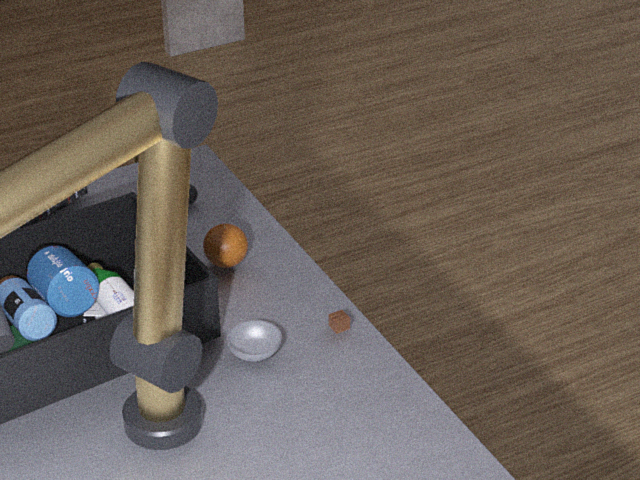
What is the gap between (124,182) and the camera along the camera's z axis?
235.5 cm

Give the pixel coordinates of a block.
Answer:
(339, 321)

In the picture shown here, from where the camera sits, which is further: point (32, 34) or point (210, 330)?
point (32, 34)

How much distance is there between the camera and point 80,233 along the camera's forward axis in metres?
2.08

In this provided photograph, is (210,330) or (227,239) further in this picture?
(227,239)

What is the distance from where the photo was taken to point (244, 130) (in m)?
4.14

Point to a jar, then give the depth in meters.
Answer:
[26,309], 1.857 meters

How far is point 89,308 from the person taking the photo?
1.94 metres

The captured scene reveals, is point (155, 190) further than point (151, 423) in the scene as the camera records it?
No

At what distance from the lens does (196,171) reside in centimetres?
238.8

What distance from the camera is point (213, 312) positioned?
1932 mm

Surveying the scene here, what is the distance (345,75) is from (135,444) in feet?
9.46

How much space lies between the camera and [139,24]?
4843mm

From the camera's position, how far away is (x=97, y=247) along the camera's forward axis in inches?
83.12

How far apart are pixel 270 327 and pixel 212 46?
288.2 centimetres

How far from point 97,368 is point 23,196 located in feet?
1.71

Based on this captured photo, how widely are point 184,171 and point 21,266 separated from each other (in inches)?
23.15

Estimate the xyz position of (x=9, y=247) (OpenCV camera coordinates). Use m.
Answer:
(-0.518, 0.013, 2.009)

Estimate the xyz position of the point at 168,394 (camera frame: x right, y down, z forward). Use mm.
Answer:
(-217, 221, 1727)
